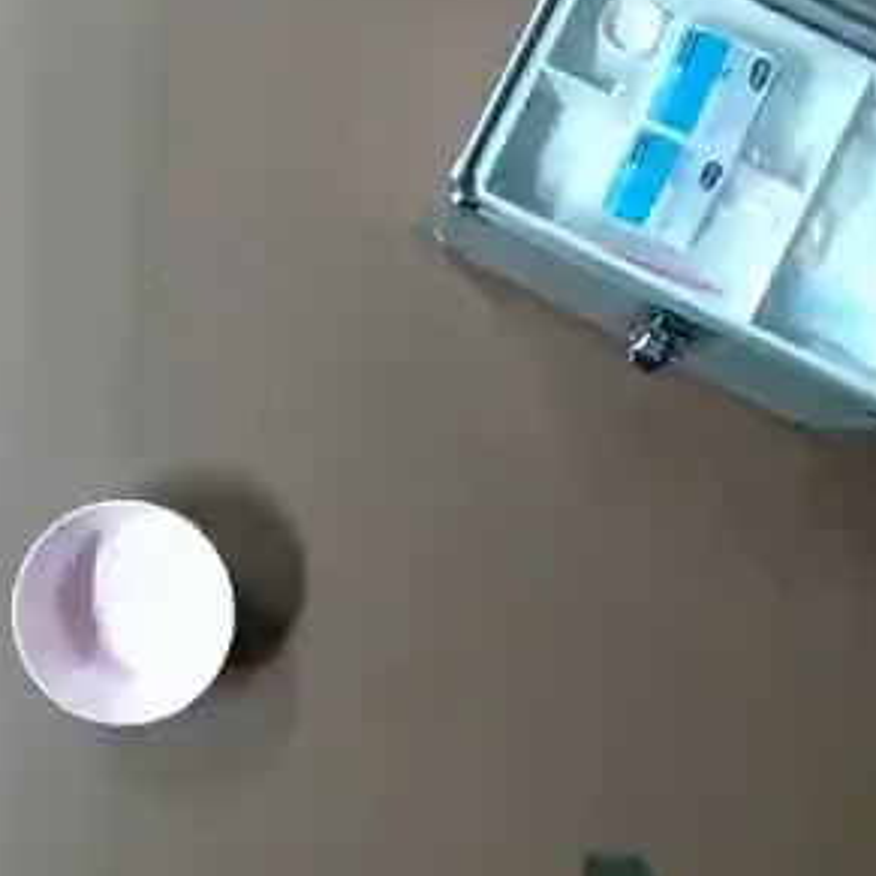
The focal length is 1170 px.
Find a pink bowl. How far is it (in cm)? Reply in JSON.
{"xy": [121, 591], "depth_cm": 66.4}
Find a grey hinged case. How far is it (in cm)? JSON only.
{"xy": [799, 82], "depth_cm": 55.8}
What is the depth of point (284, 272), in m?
0.663
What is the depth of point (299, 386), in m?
0.663
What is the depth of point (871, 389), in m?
0.554
